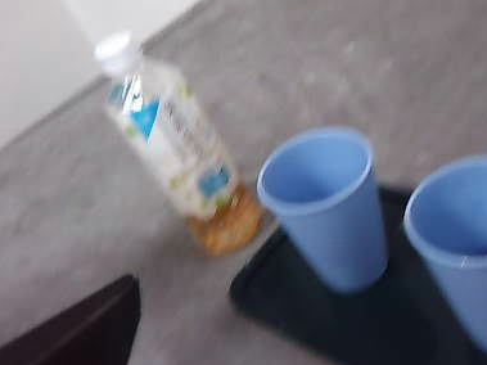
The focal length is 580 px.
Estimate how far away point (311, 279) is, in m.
0.46
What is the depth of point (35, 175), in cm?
74.8
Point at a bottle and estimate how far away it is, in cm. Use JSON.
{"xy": [154, 108], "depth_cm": 43.7}
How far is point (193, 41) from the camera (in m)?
0.92
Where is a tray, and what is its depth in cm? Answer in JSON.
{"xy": [393, 333], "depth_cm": 40.2}
